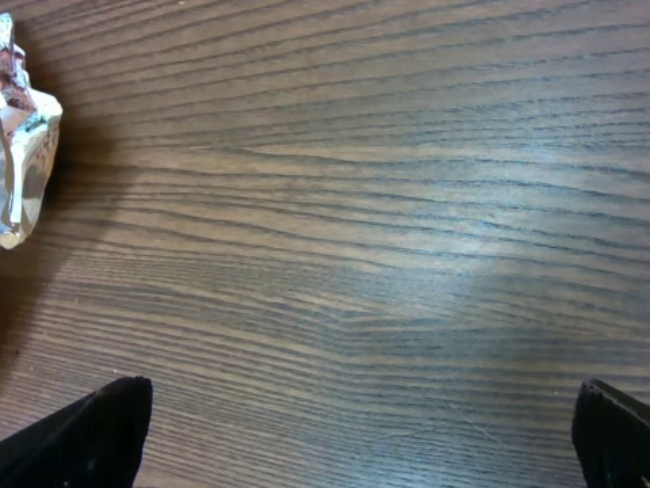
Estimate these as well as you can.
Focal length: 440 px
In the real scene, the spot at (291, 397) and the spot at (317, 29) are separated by 6.8 in, point to point.
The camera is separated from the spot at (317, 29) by 8.2 in.
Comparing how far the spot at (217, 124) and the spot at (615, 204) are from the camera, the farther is the spot at (217, 124).
